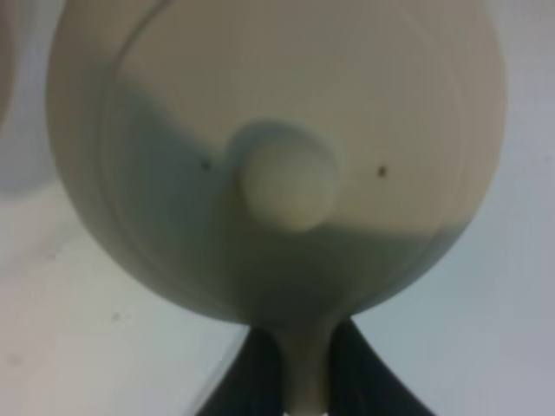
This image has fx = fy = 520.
Out of point column 36, row 400 and point column 280, row 394, which is closer in?
point column 280, row 394

Point column 16, row 316 closer than point column 324, row 334?
nope

Given point column 377, row 374 and point column 42, row 338, return the one closer to the camera.
point column 377, row 374

Estimate, in the real 3D scene, the distance from point column 36, row 264 to point column 42, row 338. I need it in millimetres.
52 mm

What is the distance between the camera and point column 36, row 264 in millimetres?
199 mm

